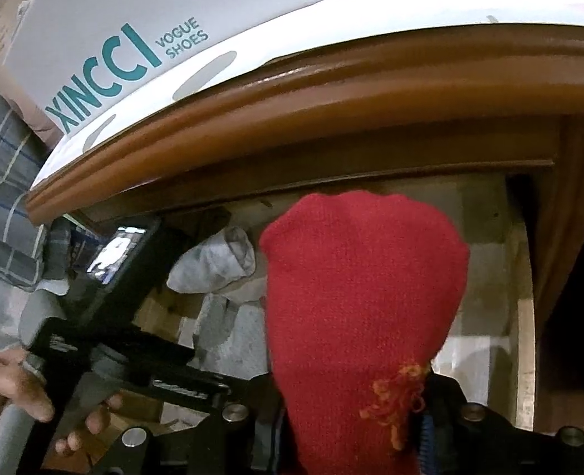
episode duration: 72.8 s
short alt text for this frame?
Gripper with red fabric at an open drawer
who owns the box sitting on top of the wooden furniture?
can't tell from the photo
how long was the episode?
72.8 s
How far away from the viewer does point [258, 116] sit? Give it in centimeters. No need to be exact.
11 centimetres.
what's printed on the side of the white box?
teal lettering, XINCCI VOGUE SHOES
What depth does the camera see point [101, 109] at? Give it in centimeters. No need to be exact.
21 centimetres.
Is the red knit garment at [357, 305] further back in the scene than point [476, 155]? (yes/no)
No.
